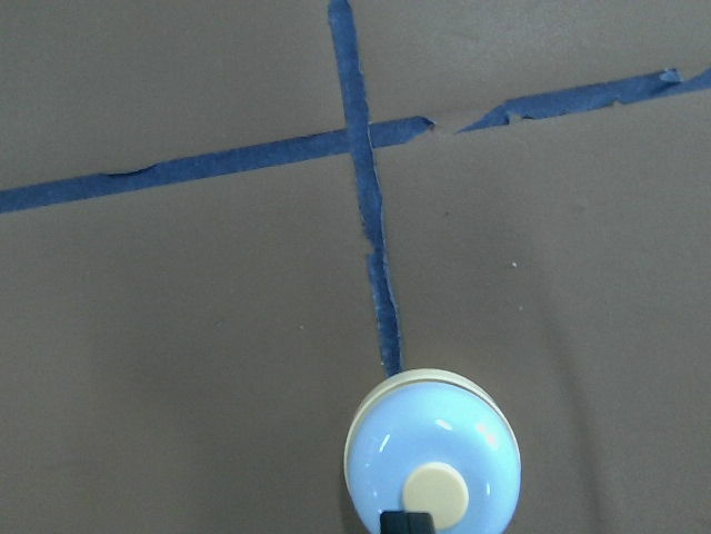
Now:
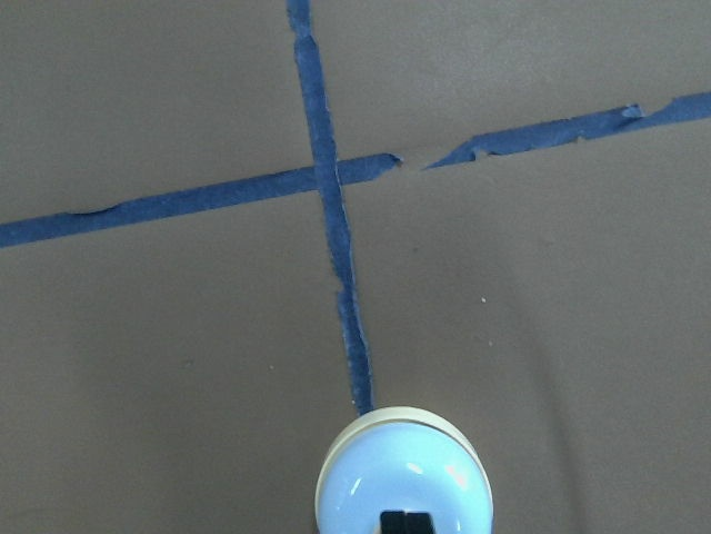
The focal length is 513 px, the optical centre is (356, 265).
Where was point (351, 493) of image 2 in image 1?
[380, 450]
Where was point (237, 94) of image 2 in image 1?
[270, 56]
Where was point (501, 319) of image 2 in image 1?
[532, 284]
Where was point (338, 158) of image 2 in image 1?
[370, 121]
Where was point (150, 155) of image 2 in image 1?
[184, 117]
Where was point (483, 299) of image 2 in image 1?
[514, 264]
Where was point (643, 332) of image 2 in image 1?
[676, 299]
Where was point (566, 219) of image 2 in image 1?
[599, 185]
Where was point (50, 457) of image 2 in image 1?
[84, 411]
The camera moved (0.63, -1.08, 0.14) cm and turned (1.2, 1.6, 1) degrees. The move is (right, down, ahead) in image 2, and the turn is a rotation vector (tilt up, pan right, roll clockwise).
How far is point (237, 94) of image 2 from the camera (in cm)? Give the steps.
Match in image 1: (270, 56)
Lens distortion: small
Corrected for the turn = (270, 56) rotated by (-1.2, -1.6, -1) degrees = (252, 69)
Disparity in y = 69 - 94 = -25 px
Pixels from centre = 69 - 265 = -196 px
Depth = (focal length * move down - pixels from centre * move ahead) / disparity = (513 * (-1.08) - (-196) * 0.14) / (-25) = (-554.04 - (-27.44)) / (-25) = -526.6 / (-25) = 21.1 cm
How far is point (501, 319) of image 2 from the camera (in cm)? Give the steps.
Match in image 1: (532, 284)
Lens distortion: small
Corrected for the turn = (532, 284) rotated by (-1.2, -1.6, -1) degrees = (517, 292)
Disparity in y = 292 - 319 = -27 px
Pixels from centre = 292 - 265 = 27 px
Depth = (focal length * move down - pixels from centre * move ahead) / disparity = (513 * (-1.08) - 27 * 0.14) / (-27) = (-554.04 - 3.78) / (-27) = -557.82 / (-27) = 20.7 cm
